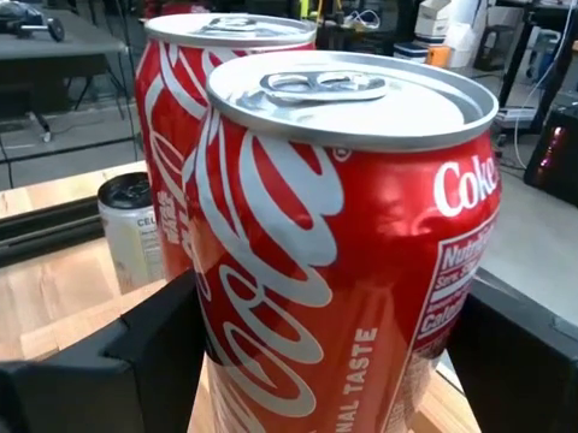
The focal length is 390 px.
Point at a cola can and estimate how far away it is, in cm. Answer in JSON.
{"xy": [342, 185], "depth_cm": 5.6}
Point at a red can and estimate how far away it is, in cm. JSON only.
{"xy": [195, 40], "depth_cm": 10.5}
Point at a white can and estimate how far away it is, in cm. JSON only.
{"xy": [125, 209], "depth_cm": 28.4}
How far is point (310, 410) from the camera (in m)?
0.078
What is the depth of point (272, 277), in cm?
6.3
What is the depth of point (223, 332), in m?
0.078
